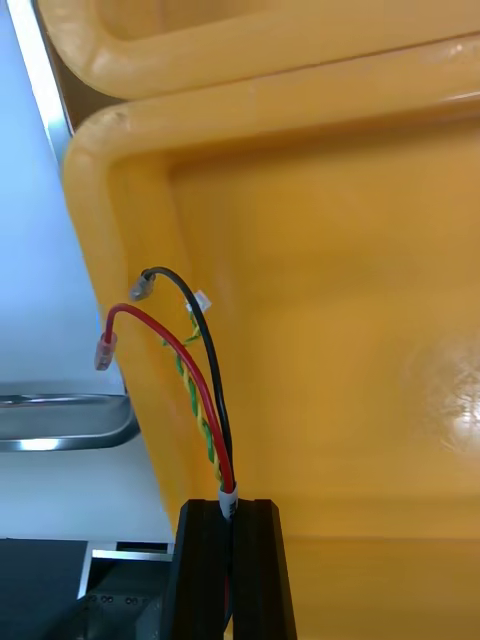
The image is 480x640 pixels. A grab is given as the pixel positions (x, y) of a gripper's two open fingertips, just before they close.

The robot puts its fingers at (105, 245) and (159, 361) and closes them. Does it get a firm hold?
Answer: Yes

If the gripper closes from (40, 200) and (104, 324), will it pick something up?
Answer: No

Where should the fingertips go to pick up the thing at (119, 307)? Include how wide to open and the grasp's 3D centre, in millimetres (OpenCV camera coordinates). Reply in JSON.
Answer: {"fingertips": [[125, 271], [148, 337]], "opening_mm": 27, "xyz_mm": [-34, -5, 145]}

